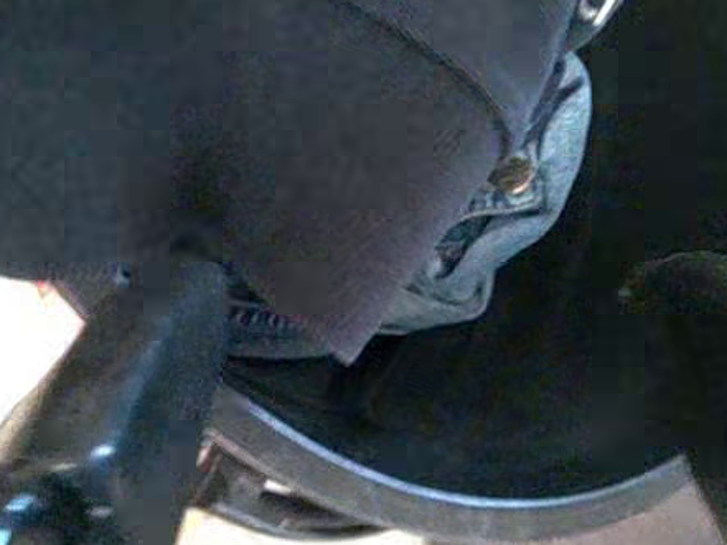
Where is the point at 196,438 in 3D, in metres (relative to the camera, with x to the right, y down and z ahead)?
(-0.021, 0.021, 0.083)

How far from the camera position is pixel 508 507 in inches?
7.42

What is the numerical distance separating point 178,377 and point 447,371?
0.239 m

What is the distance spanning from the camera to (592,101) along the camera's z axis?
341mm

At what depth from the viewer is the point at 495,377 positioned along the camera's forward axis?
0.300 m

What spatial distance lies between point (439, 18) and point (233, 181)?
1.64 inches

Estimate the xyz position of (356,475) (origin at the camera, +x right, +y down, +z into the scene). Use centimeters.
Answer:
(-0.2, 5.0, 16.2)

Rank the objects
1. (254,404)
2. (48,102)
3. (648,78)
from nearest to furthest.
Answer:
(48,102) → (254,404) → (648,78)

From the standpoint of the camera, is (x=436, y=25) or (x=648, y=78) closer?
(x=436, y=25)

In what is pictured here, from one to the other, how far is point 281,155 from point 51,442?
0.062 meters

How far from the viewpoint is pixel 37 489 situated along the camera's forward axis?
55 millimetres

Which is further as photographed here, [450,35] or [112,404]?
[450,35]

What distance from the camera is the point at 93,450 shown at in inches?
2.23

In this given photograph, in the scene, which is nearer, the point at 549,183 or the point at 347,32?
the point at 347,32

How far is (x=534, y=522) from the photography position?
7.71 inches

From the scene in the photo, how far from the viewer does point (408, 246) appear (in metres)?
0.118

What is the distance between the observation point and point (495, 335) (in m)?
0.324

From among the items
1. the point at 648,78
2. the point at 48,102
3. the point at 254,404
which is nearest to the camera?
the point at 48,102

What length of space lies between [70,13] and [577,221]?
0.295 meters

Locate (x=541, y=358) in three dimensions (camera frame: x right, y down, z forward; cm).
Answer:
(8.1, 3.9, 30.6)

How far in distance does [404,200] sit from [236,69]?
35 millimetres

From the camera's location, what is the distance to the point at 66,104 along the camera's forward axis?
0.092 meters

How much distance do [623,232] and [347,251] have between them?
24.7 cm
